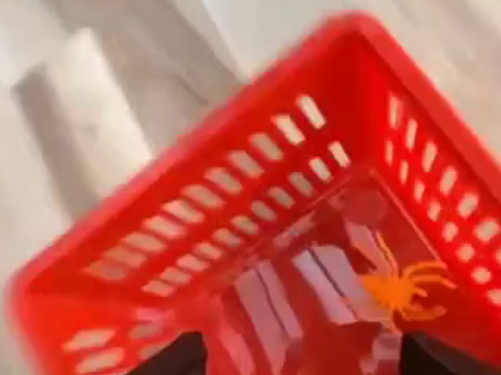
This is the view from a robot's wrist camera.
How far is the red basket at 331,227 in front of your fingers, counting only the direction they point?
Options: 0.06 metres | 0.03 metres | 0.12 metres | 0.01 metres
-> 0.06 metres
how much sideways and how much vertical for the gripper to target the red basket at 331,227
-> right: 0.01 metres, up: 0.01 metres
